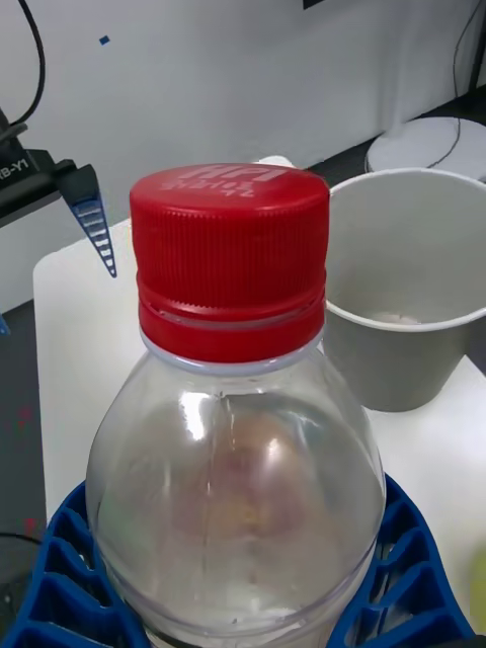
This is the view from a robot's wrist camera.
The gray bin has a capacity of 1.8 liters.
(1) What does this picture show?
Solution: A clear plastic bottle with a red cap is held between blue gripper fingers above a white table, with a gray bin behind it and part of another robot gripper at the left.
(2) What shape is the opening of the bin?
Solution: Round
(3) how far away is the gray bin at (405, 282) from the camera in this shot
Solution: 0.54 metres
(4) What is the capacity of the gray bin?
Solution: 1.8 liters
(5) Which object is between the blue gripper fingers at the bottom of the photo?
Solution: The clear plastic bottle
